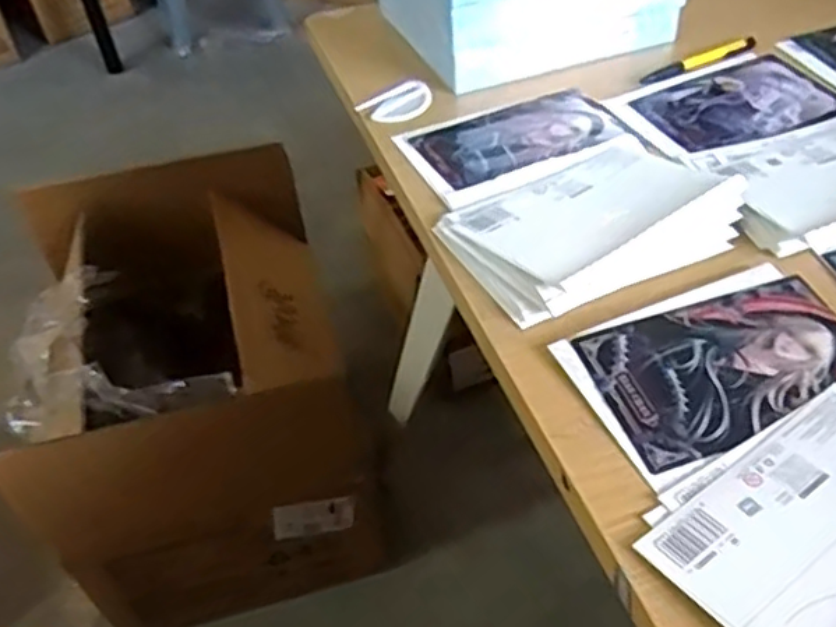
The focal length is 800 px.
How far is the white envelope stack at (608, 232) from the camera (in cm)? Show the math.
Edges: (475, 280), (741, 177)
Actual size ≈ 20.7 cm
Apparent size = √((741 - 475)² + (280 - 177)²) = 285 px
Depth = focal length × actual size / apparent size = 800 × 20.7 / 285 = 58.1 cm
